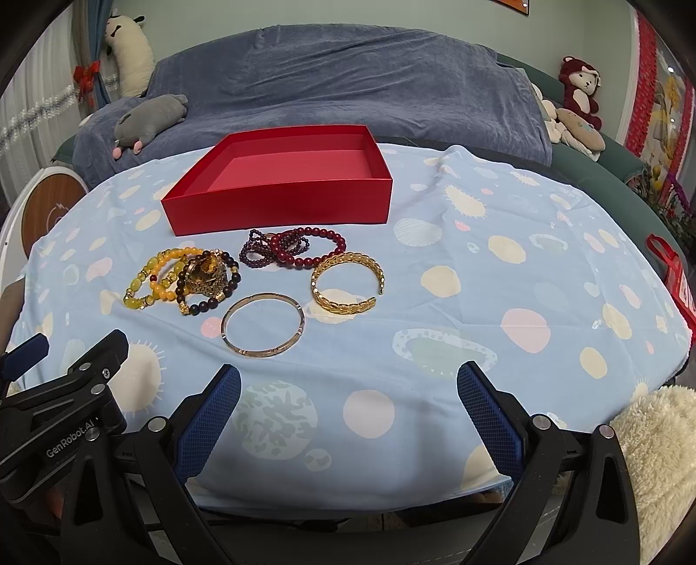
Q1. Need to know the nearer one: point (337, 139) or point (199, 254).
A1. point (199, 254)

Q2. camera to point (272, 513) distance pls
(in cm)
A2. 10.7cm

Q3. Do you think point (234, 78) or point (198, 198) is closer to the camera?
A3. point (198, 198)

Q4. quick check: point (388, 422) or point (305, 277) closer to cam?
A4. point (388, 422)

Q5. Measure how far point (337, 139) and point (272, 513) are from each other. (in cm)
A5. 48.6cm

Q6. How far is point (199, 254) located from point (305, 277)? (in cm)
A6. 10.4cm

